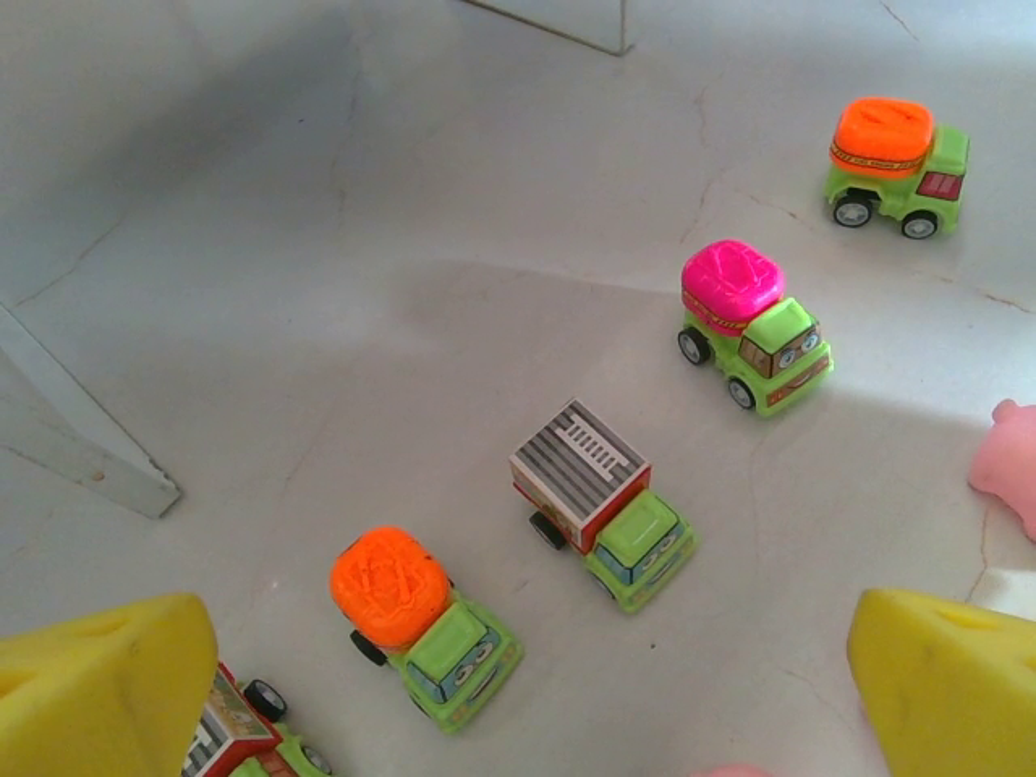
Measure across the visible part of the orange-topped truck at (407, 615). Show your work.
Physical span ≈ 5.5 cm
Edges: (343, 553), (491, 695)
Span in pixels = √((491 − 343)² + (695 − 553)²) = 205 px
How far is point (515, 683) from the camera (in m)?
0.177
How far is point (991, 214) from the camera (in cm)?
23.2
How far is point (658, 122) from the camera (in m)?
0.279
